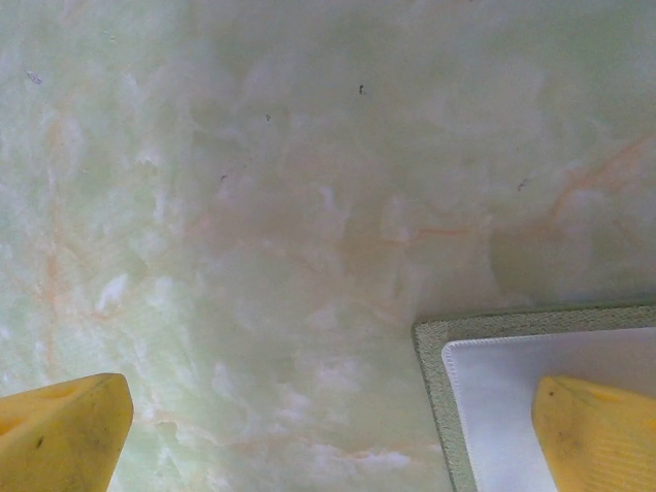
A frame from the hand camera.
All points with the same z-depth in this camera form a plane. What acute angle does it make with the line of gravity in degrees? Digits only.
59
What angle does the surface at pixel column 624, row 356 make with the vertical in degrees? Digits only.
90
